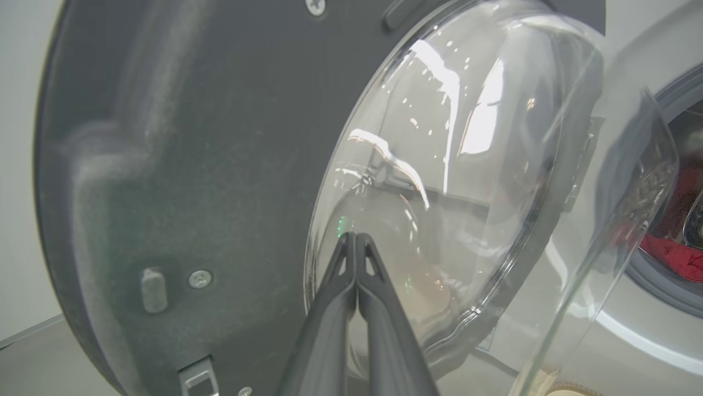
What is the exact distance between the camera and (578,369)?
15.57 inches

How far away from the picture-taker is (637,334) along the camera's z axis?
1.101 feet

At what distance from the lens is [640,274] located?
12.64 inches

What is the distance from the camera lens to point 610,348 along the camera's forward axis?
35.5 cm
